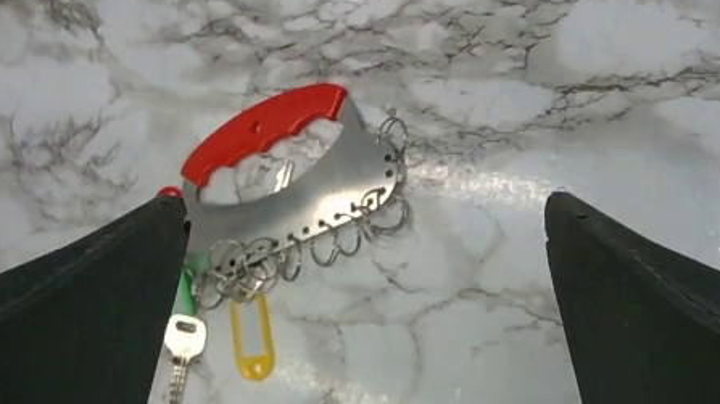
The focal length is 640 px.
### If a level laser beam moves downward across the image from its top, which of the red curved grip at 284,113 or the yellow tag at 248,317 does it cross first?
the red curved grip

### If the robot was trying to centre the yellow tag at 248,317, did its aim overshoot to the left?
no

